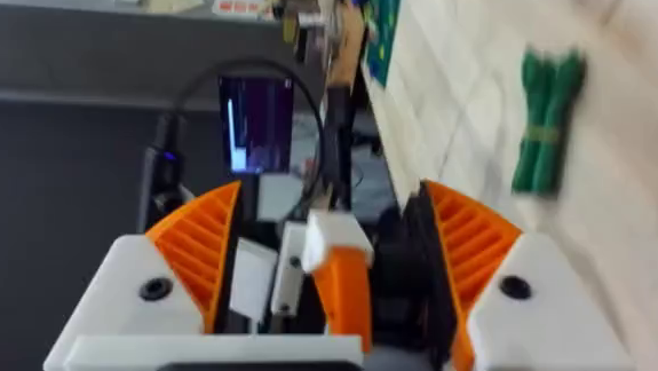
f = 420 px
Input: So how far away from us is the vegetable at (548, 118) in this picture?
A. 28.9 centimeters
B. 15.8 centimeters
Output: A
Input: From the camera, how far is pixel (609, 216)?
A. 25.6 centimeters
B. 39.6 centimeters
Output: A
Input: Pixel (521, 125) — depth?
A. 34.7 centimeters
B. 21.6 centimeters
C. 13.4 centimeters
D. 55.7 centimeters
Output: A
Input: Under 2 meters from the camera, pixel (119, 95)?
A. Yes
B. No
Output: B
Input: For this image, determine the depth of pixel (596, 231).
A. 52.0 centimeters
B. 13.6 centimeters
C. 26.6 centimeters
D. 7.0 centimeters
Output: C
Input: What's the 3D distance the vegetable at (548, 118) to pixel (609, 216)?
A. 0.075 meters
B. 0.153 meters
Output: A
